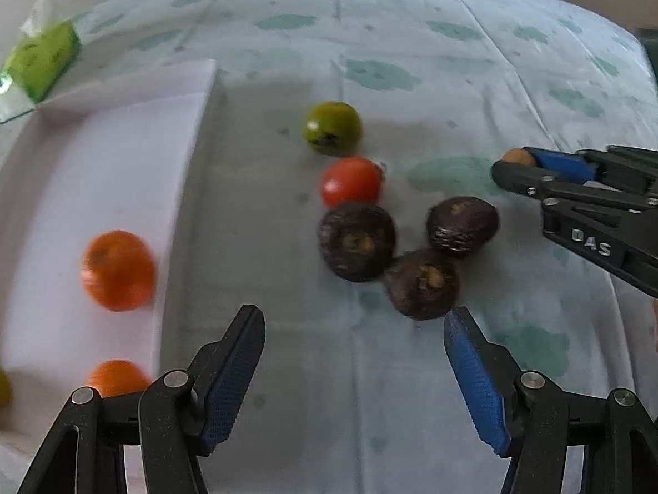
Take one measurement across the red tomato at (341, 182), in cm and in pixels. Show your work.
Real span: about 3.4 cm
Edge pixels: (319, 185), (383, 178)
Span in the image = sqrt((383 - 319)^2 + (185 - 178)^2) = 64 px
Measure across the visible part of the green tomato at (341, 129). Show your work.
Real span: about 3.5 cm
Edge pixels: (304, 125), (362, 132)
Span in the image = sqrt((362 - 304)^2 + (132 - 125)^2) = 58 px
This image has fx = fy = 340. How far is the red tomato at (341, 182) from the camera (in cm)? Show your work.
Distance from the camera = focal length * real span / span in the image = 340 * 3.4 / 64 = 18.1 cm
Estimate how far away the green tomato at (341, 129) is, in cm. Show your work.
Distance from the camera = focal length * real span / span in the image = 340 * 3.5 / 58 = 20.5 cm
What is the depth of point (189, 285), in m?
0.17
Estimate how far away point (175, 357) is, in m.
0.14
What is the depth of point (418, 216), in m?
0.20
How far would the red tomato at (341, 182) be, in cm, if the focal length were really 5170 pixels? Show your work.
Distance from the camera = focal length * real span / span in the image = 5170 * 3.4 / 64 = 274.7 cm
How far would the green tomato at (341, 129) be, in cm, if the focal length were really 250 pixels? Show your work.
Distance from the camera = focal length * real span / span in the image = 250 * 3.5 / 58 = 15.1 cm
